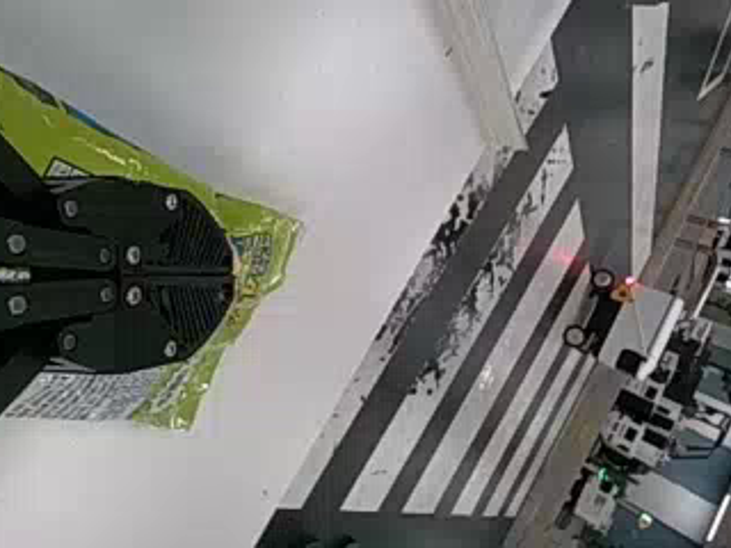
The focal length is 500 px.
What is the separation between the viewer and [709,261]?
933.4cm

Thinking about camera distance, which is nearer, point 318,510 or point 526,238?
point 318,510

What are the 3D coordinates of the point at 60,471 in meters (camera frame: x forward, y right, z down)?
(0.319, -0.191, 0.124)

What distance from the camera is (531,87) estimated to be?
216.6cm

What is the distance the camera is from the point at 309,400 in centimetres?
49.0

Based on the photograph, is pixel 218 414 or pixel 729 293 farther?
pixel 729 293

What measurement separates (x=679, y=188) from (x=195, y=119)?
22.885 feet

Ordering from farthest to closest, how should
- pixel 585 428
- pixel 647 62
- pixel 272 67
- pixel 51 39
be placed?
pixel 585 428 > pixel 647 62 > pixel 272 67 > pixel 51 39

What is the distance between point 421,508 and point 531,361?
137.6 cm

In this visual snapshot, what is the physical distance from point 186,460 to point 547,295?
132.19 inches

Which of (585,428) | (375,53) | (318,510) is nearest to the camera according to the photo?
(375,53)

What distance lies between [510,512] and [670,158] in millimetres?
4088

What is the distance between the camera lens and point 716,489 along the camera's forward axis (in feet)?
35.572

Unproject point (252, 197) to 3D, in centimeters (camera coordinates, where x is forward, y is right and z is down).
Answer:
(35.2, -7.9, -5.4)

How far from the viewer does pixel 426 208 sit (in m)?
0.519

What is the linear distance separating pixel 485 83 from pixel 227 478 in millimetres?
436

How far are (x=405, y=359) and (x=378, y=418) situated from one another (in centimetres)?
29.5

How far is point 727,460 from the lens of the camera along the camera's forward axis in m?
10.966

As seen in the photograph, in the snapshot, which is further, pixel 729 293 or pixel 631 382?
pixel 729 293

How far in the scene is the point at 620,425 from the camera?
25.879 ft

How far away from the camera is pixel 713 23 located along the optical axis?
4250 millimetres

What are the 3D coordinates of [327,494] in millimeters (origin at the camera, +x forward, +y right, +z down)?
(2148, -161, 953)

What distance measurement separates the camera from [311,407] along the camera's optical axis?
49.7 centimetres
